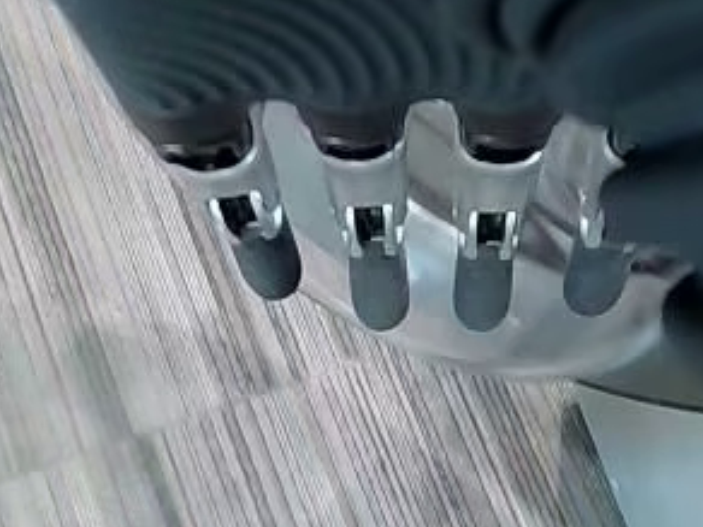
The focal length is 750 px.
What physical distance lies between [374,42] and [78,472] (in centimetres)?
55.5

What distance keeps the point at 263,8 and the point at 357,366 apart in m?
0.54

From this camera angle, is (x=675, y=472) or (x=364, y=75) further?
(x=675, y=472)

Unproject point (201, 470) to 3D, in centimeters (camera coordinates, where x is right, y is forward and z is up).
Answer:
(-11.3, 57.1, -15.7)

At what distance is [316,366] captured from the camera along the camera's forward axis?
23.88 inches

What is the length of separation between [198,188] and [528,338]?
0.19m

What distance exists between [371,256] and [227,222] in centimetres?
3.0

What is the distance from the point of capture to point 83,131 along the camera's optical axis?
681 mm

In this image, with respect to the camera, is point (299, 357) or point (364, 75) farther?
point (299, 357)

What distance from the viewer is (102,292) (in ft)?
2.05

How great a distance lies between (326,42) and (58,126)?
64.5 centimetres

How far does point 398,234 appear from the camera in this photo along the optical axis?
159mm

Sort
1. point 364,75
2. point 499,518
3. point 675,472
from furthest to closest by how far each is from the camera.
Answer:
point 499,518 → point 675,472 → point 364,75

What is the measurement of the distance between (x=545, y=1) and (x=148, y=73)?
5.3cm

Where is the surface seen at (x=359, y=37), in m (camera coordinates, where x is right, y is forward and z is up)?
(0.001, 0.083, 0.023)

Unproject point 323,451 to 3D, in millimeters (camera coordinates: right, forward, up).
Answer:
(-21, 580, -146)

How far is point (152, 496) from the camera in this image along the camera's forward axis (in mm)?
563

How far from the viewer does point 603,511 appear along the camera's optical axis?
56.3 cm

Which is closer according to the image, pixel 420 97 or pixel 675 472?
pixel 420 97

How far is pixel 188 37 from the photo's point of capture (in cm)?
8.9

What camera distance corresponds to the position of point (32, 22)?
0.72 metres

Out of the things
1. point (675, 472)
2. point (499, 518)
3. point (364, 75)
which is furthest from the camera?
point (499, 518)

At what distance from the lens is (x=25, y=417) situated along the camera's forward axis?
1.912ft
